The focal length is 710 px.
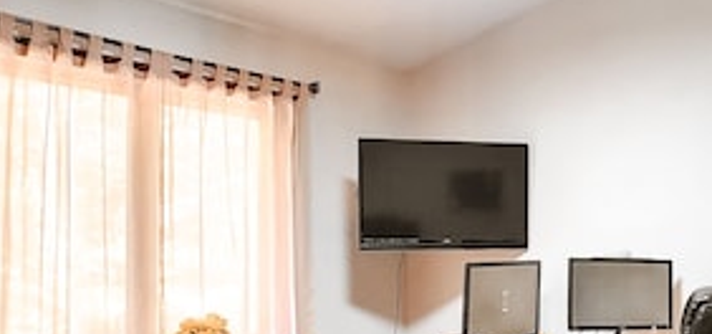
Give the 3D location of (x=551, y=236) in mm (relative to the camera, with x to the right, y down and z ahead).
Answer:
(1124, 393, 3901)

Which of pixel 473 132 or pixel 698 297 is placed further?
pixel 473 132

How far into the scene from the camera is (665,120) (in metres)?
3.48

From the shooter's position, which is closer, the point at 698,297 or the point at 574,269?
the point at 698,297

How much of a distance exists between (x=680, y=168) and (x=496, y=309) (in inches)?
47.4

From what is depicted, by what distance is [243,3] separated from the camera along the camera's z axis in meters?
3.80

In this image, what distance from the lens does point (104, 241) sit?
10.9 ft

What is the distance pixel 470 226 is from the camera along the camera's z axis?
395cm

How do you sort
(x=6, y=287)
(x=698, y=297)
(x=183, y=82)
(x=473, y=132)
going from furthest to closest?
1. (x=473, y=132)
2. (x=183, y=82)
3. (x=6, y=287)
4. (x=698, y=297)

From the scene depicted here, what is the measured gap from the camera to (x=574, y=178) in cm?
384

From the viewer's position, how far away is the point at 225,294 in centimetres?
371

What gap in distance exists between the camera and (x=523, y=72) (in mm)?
4144

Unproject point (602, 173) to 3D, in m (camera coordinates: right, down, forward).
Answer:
(1.35, 0.03, 3.72)

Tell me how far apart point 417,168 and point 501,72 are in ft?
2.74

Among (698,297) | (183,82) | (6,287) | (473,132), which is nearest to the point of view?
(698,297)

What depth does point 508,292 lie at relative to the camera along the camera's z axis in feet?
10.9

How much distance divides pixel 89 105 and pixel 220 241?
0.86 meters

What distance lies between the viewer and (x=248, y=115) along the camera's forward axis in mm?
3893

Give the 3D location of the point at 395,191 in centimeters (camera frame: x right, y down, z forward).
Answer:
(24, 14, 397)

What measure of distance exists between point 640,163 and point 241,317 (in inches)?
87.7

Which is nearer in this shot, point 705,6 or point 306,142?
point 705,6

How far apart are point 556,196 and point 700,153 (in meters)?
0.85

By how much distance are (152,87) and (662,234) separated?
2578mm
